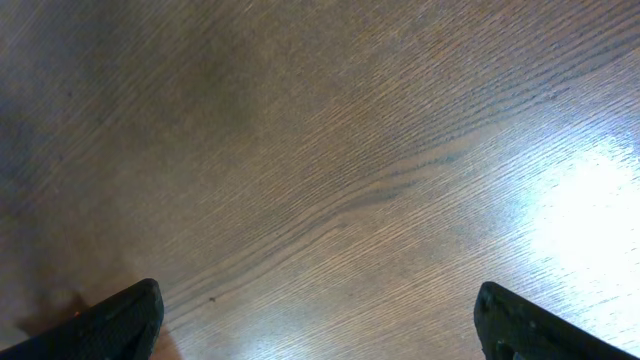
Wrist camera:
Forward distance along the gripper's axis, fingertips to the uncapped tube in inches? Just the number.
Can't see any uncapped tube.
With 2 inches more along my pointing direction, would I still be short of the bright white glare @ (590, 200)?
Yes.
